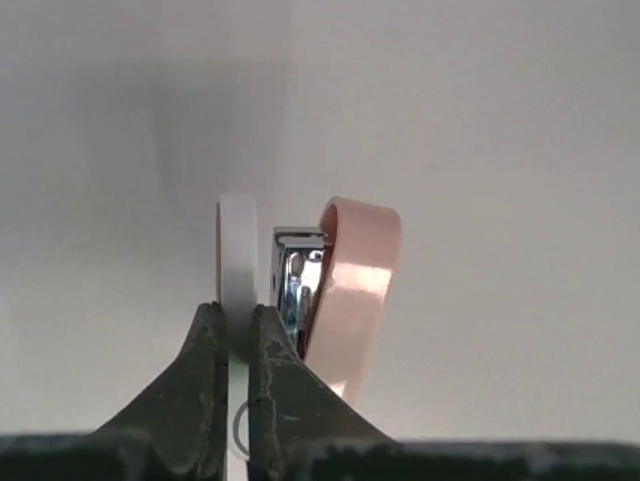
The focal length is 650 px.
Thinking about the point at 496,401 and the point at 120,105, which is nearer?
the point at 120,105

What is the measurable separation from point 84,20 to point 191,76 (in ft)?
0.112

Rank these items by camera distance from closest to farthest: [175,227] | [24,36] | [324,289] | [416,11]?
[324,289]
[24,36]
[175,227]
[416,11]

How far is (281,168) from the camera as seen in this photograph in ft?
0.667

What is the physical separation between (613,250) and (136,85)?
0.188 m

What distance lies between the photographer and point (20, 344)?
0.179m

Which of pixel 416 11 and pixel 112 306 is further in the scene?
pixel 416 11

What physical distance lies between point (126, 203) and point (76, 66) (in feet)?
0.136

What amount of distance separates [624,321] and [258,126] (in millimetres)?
166

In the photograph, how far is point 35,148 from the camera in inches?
6.88

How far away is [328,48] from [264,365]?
12.9 centimetres

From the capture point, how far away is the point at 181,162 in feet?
0.627

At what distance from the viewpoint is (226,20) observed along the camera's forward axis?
19.2 centimetres

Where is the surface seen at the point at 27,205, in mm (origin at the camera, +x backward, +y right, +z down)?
(-176, -84, -10)

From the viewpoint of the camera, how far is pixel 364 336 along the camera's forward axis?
152mm

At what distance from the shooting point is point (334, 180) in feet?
0.693

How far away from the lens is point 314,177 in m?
0.208

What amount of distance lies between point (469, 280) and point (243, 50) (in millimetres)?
112

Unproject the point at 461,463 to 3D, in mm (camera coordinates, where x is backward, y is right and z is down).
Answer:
(-34, 7, 12)

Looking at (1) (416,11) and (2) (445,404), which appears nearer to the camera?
(1) (416,11)

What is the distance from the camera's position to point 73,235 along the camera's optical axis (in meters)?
0.181

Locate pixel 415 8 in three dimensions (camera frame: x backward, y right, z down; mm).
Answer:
(-215, 30, -76)

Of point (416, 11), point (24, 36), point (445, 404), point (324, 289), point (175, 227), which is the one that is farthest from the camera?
point (445, 404)
